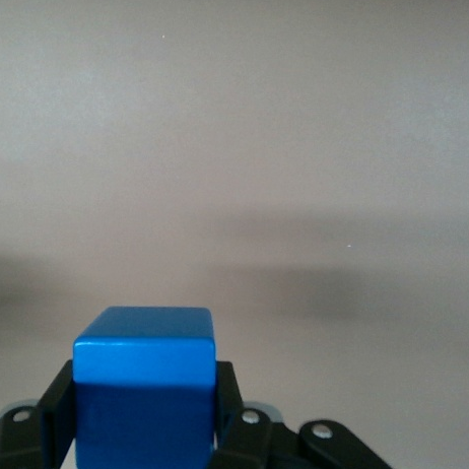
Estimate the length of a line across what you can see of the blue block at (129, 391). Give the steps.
Physical size ≈ 4.8 cm
Edge pixels: (75, 391), (214, 391)
Apparent size = 214 - 75 = 139 px
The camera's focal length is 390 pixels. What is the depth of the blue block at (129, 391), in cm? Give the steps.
Depth = focal length × physical size / apparent size = 390 × 4.8 / 139 = 13.5 cm
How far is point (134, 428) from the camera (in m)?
0.135
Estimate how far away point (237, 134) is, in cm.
40.5
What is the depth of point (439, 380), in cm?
44.5
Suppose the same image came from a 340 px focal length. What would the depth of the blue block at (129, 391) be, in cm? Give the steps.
Depth = focal length × physical size / apparent size = 340 × 4.8 / 139 = 11.7 cm
